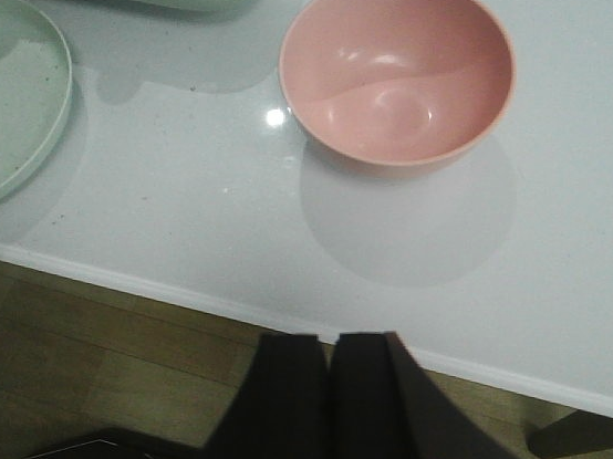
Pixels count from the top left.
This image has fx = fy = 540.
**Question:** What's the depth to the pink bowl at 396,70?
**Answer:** 36.6 cm

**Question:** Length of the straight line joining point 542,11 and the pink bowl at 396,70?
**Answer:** 12.6 cm

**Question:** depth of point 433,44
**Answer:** 36.5 cm

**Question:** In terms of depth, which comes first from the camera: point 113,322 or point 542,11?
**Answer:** Point 542,11

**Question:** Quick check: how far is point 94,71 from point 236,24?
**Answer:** 10.6 cm

